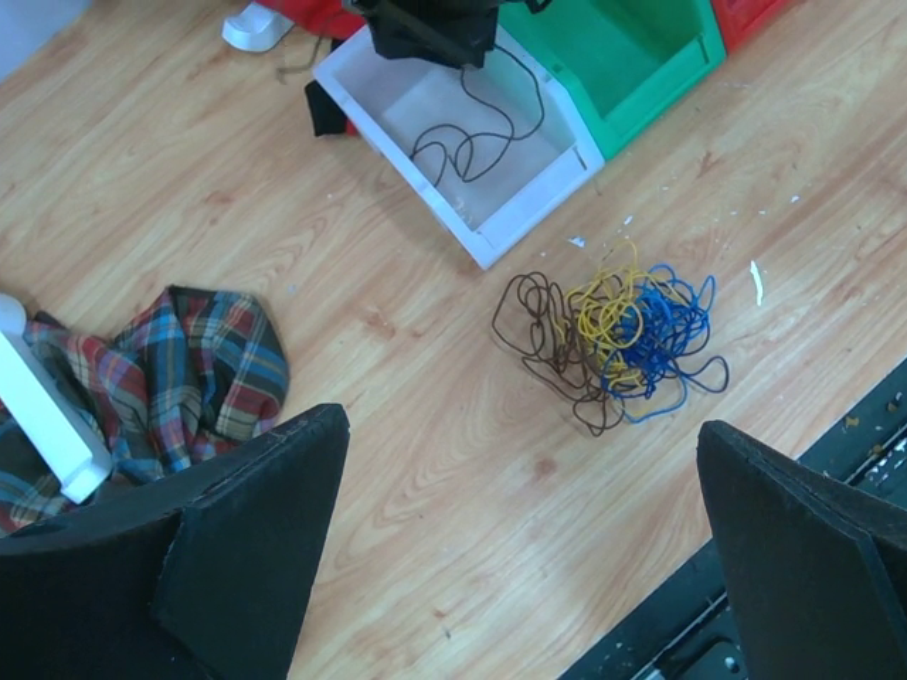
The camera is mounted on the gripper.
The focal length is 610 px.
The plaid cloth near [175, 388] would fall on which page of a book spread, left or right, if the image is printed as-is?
Left

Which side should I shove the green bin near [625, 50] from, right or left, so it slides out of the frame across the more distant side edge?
Right

